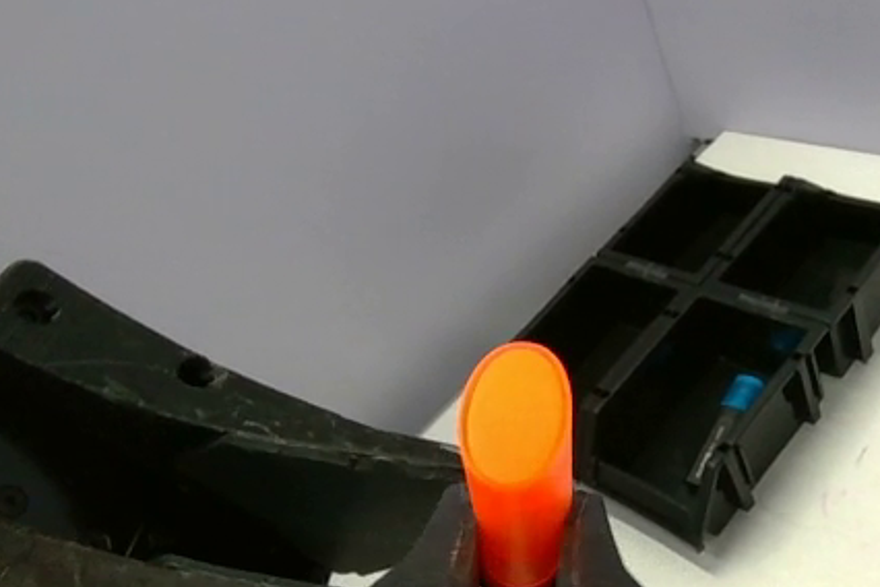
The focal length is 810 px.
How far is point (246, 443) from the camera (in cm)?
15.9
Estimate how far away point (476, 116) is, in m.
0.769
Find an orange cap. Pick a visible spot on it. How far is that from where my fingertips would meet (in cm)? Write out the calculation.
Where the fingertips would meet: at (525, 512), depth ≈ 14.9 cm
Orange cap: at (513, 424), depth ≈ 11.6 cm
Forward = object depth - fingertip depth = 11.6 - 14.9 = -3.3 cm
Right of the fingertips ≈ 0.0 cm
Down from the fingertips ≈ -1.7 cm
Straight-line distance = √(forward² + right² + down²) = √((-3.3)² + 0.0² + (-1.7)²) = 3.7 cm
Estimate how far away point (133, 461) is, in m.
0.161
